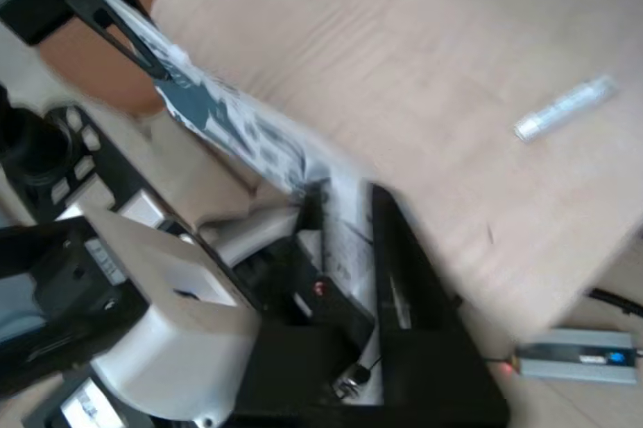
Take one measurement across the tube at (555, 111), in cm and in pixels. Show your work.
Real size ≈ 8.2 cm
Edges: (515, 134), (611, 82)
Apparent size = √((611 − 515)² + (134 − 82)²) = 109 px
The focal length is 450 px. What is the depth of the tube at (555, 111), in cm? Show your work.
Depth = focal length × real size ÷ apparent size = 450 × 8.2 ÷ 109 = 33.9 cm
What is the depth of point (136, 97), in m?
0.891
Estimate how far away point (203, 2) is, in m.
0.479
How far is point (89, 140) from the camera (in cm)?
68.5
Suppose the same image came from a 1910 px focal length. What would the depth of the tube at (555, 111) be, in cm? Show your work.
Depth = focal length × real size ÷ apparent size = 1910 × 8.2 ÷ 109 = 143.7 cm
